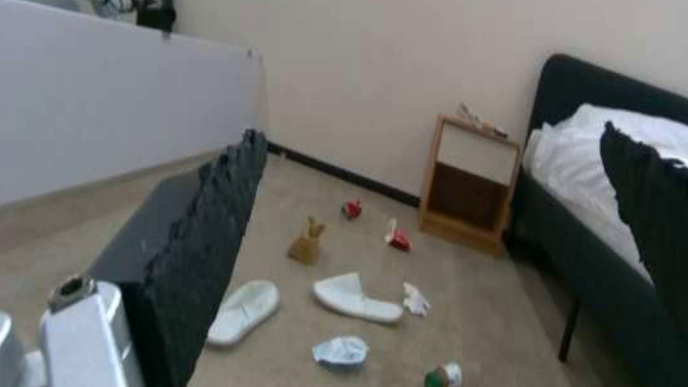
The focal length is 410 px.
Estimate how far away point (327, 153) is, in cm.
242.8
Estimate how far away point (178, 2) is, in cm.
242.9
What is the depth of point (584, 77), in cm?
222.4
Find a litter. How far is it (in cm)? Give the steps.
Location: (338, 352)
Endpoints: (312, 351), (366, 351)
Span in the image = 366 - 312 = 54 px
True span ≈ 12.9 cm
Distance = focal length × true span / span in the image = 410 × 12.9 / 54 = 97.9 cm
